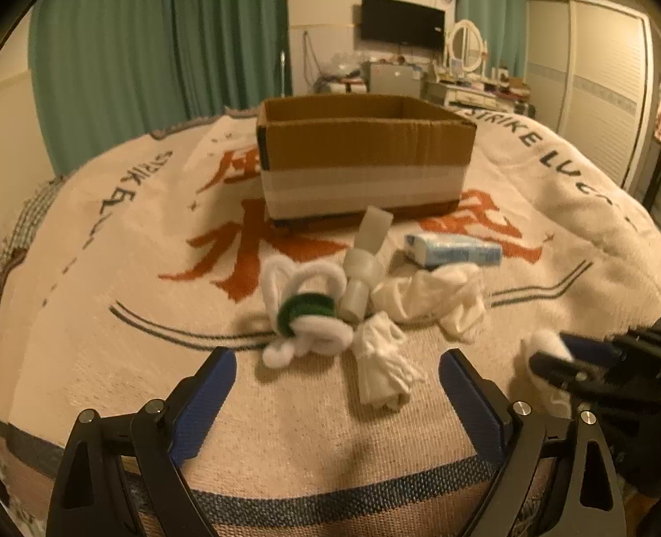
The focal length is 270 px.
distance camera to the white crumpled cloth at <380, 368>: 0.140 m
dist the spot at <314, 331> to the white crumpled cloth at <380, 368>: 0.045 m
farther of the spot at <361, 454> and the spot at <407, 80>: The spot at <407, 80>
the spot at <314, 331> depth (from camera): 0.159 m
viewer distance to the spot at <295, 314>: 0.163 m
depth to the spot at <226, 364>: 0.099 m
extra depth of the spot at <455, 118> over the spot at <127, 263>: 0.038 m
